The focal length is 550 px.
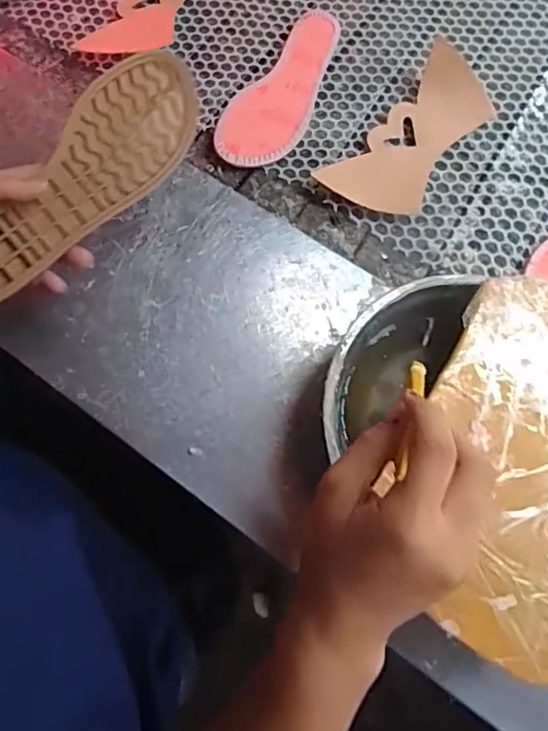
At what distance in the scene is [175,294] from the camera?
0.464m

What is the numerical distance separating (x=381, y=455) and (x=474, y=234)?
1.021 feet

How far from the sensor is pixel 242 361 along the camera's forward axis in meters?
0.464

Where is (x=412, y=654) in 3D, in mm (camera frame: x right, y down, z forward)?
(87, 187, 459)

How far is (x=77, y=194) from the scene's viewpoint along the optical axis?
371mm

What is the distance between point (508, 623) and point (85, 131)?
16.44 inches

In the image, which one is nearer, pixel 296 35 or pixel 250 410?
pixel 250 410

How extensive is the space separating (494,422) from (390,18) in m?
0.470

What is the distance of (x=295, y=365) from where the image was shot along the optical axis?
473 mm

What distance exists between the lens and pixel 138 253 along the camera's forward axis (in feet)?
1.525

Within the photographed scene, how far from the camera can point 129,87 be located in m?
0.371

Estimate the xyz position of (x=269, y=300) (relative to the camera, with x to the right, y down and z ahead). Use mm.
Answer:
(-7, -62, 479)

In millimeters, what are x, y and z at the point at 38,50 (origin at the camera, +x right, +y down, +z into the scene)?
(-262, -350, 515)

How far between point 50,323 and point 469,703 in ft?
1.293

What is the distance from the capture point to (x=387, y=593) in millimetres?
304

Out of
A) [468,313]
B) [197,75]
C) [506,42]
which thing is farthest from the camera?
[506,42]

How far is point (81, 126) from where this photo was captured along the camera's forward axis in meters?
0.362

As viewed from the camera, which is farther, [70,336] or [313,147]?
[313,147]

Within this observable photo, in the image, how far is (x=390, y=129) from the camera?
552 millimetres

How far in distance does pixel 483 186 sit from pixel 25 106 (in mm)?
465

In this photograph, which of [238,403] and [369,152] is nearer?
[238,403]

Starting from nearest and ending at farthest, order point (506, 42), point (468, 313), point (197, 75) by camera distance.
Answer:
point (468, 313), point (197, 75), point (506, 42)

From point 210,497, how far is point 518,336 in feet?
0.833
